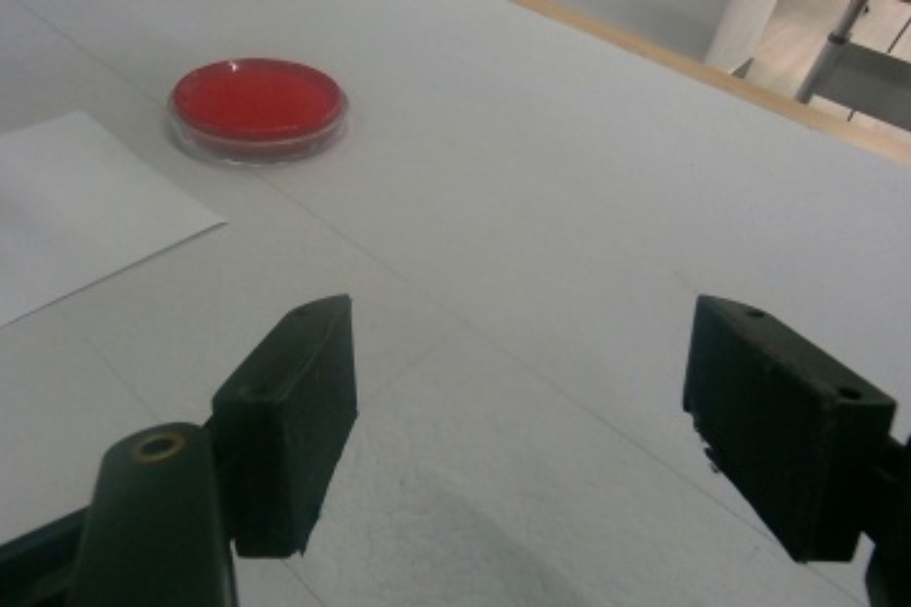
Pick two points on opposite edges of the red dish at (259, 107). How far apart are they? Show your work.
Actual size ≈ 7.5 cm
Edge pixels: (170, 110), (345, 110)
Apparent size = 345 − 170 = 175 px
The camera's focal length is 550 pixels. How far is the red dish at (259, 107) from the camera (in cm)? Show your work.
Distance = focal length × actual size ÷ apparent size = 550 × 7.5 ÷ 175 = 23.6 cm
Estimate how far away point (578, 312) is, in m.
0.206
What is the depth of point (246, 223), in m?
0.215
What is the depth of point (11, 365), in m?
0.158
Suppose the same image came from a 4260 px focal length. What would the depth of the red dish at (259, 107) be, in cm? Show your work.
Distance = focal length × actual size ÷ apparent size = 4260 × 7.5 ÷ 175 = 182.6 cm
